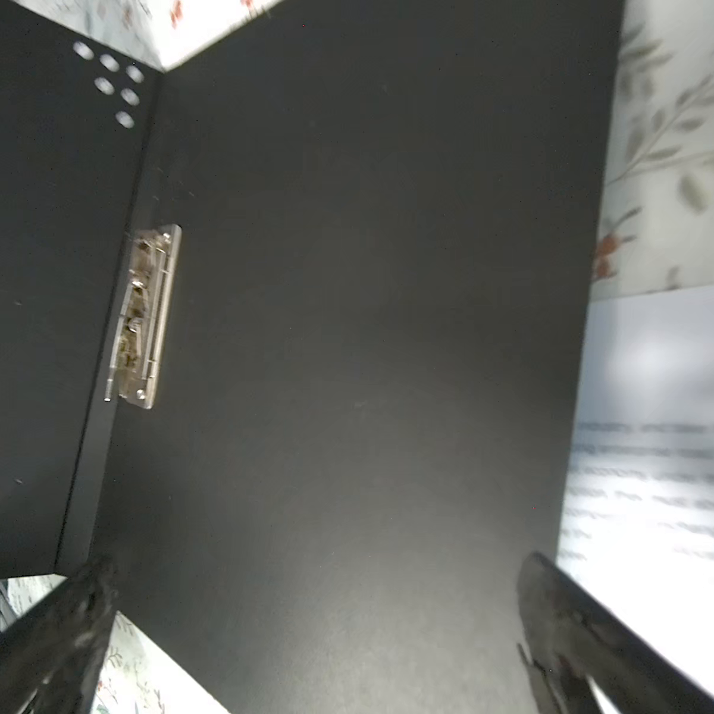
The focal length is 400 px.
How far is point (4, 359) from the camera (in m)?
0.226
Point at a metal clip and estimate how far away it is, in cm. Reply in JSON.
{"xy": [136, 353], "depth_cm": 25.5}
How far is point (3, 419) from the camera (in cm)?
22.8
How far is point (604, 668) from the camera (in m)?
0.071
